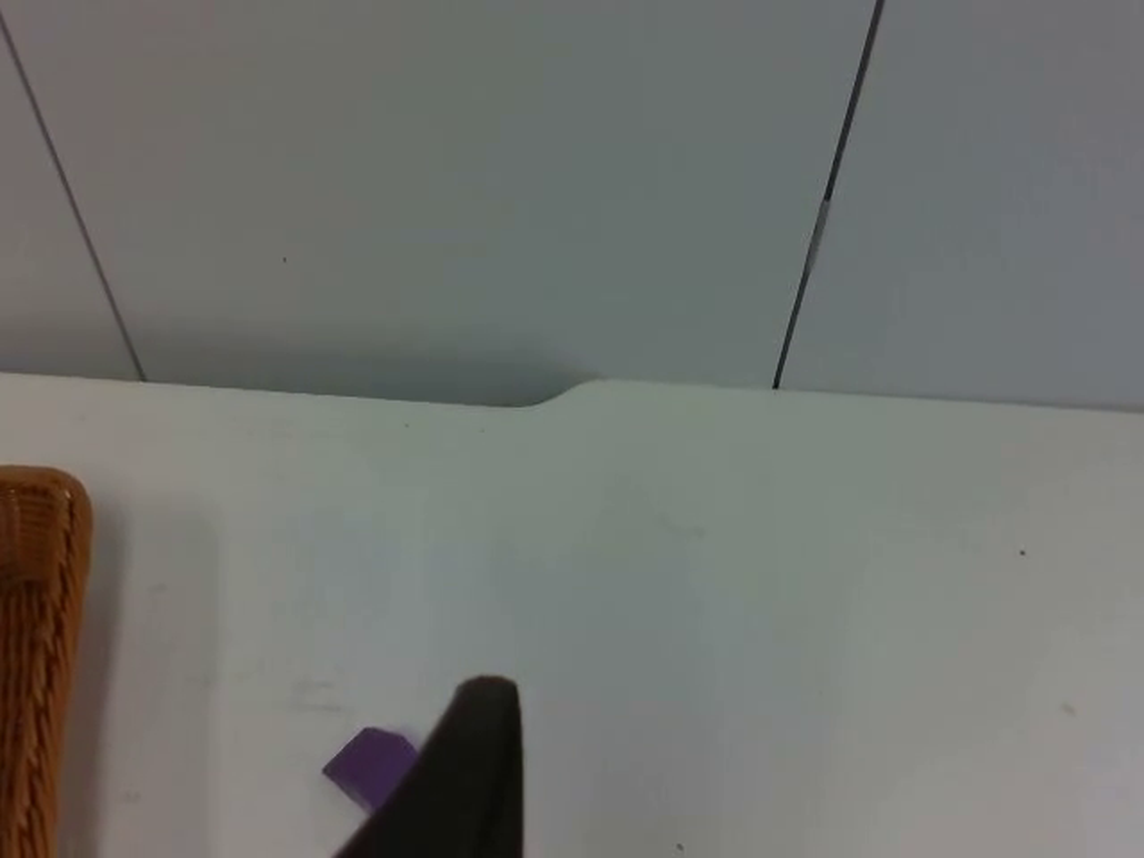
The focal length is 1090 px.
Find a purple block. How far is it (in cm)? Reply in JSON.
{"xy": [367, 767], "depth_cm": 50.3}
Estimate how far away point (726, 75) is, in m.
0.51
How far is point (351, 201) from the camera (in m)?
0.58
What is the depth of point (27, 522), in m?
0.53
